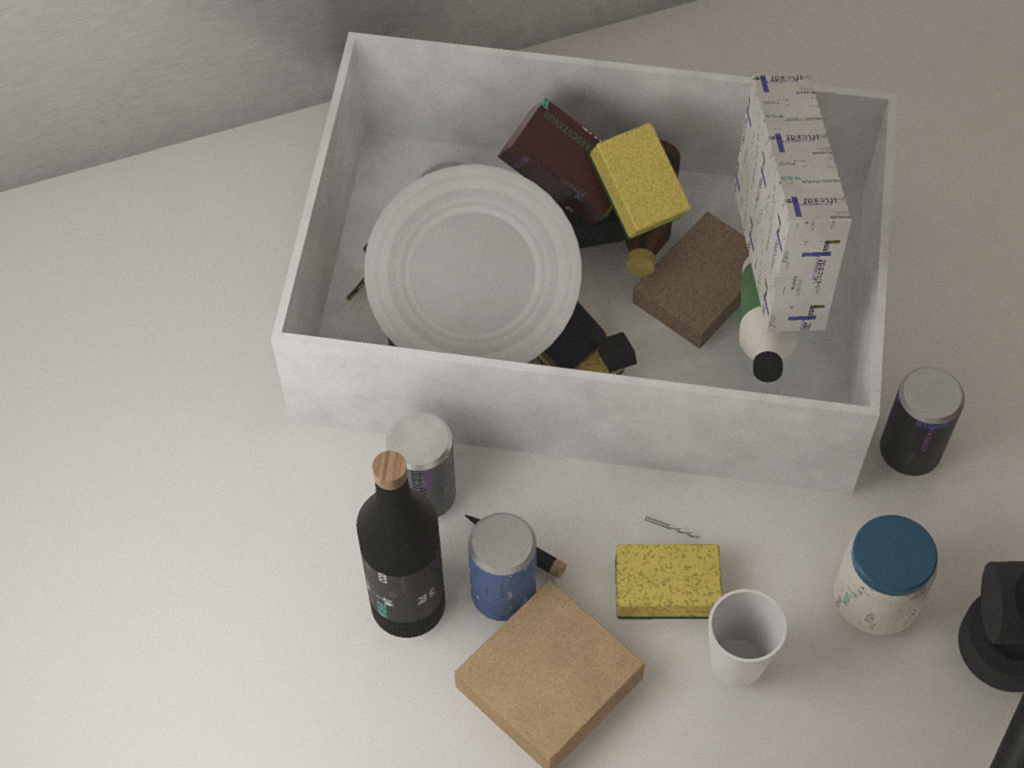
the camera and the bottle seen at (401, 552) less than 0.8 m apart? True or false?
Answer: False
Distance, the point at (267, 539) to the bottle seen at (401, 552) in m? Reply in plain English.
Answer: It's about 0.27 m.
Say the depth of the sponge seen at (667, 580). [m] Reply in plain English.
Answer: The sponge seen at (667, 580) sits about 1.81 m away.
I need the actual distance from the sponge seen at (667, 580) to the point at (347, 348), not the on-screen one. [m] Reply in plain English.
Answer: About 0.39 m apart.
